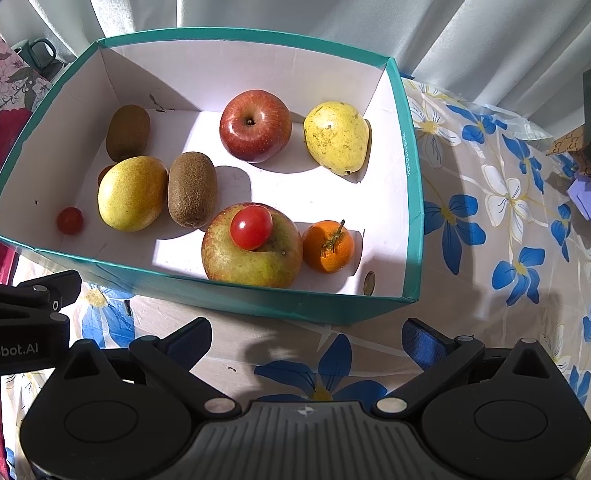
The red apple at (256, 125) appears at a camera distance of 232 millimeters.
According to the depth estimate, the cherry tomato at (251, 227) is 169 millimeters from the camera.
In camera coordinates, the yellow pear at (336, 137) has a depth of 233 millimeters.
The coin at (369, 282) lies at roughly 205 millimeters from the camera.
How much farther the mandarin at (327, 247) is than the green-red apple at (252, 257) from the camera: 33 millimeters.
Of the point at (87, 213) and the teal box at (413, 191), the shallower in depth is the teal box at (413, 191).
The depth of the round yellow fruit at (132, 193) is 194 millimeters.
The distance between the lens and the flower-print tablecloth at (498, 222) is 291 millimeters.
